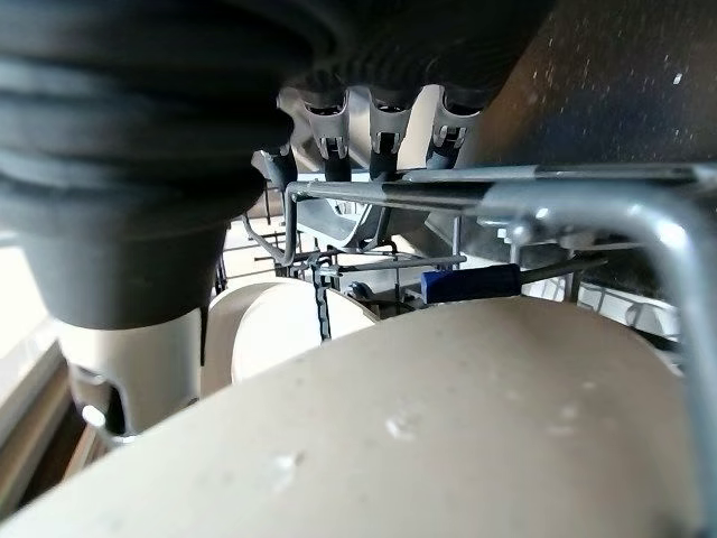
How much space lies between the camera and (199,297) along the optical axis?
0.08m

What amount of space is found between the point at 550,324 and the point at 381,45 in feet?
0.21

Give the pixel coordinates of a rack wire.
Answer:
[471, 192]

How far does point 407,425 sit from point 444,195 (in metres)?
0.04

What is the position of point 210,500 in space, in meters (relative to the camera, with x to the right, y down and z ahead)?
(-0.020, 0.032, 0.053)

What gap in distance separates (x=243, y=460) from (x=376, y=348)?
0.03m

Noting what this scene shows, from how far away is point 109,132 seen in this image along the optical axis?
49 millimetres

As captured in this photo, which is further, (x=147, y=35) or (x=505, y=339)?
(x=505, y=339)

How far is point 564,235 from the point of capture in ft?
0.22

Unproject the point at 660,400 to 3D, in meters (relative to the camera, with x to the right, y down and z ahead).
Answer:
(0.057, 0.021, 0.063)

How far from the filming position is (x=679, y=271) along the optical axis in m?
0.04

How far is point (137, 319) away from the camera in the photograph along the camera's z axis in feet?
0.24

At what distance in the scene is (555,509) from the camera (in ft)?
0.15

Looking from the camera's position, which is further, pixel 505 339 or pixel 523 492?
pixel 505 339

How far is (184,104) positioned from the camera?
0.05 metres

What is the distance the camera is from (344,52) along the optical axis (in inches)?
2.46

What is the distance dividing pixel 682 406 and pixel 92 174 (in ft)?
0.35

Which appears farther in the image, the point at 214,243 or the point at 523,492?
the point at 214,243
